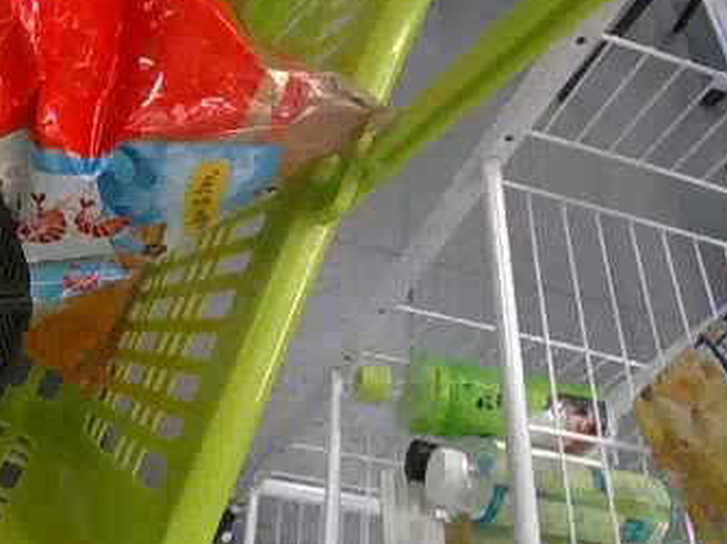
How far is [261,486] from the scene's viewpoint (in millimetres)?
994

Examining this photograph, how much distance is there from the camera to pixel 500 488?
638mm

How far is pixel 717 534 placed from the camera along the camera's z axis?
0.41 m

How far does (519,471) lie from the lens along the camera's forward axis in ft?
1.34

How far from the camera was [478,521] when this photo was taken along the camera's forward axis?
2.109 ft

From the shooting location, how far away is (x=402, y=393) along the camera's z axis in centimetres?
72.8

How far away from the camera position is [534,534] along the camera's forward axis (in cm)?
38.7
